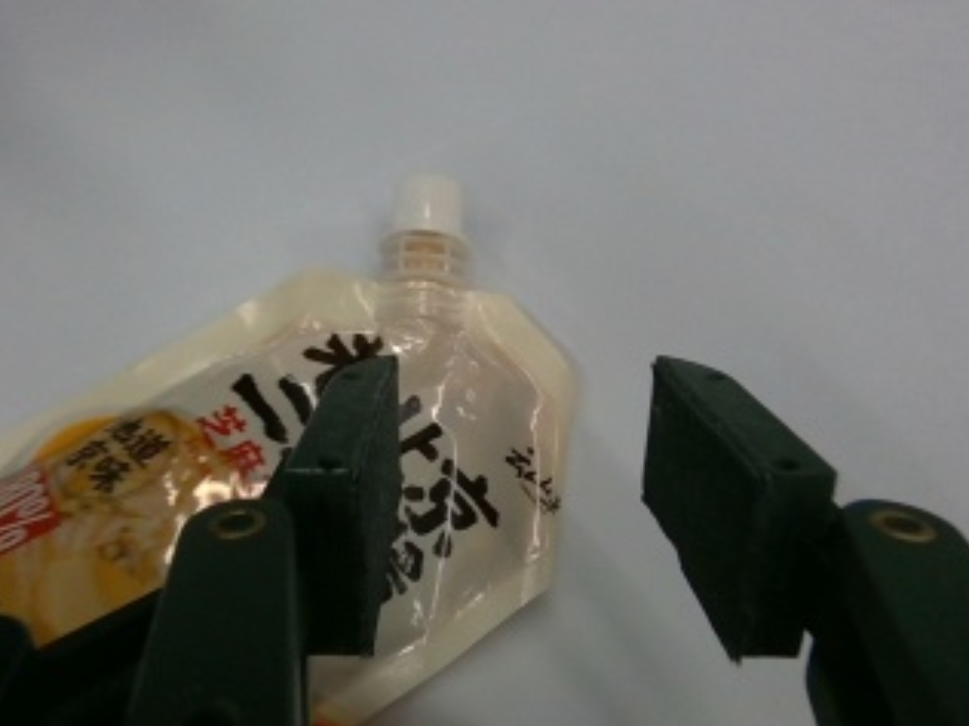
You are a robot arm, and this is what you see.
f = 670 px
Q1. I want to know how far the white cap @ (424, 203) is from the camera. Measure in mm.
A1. 162 millimetres

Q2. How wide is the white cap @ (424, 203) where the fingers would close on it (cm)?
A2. 1.6 centimetres

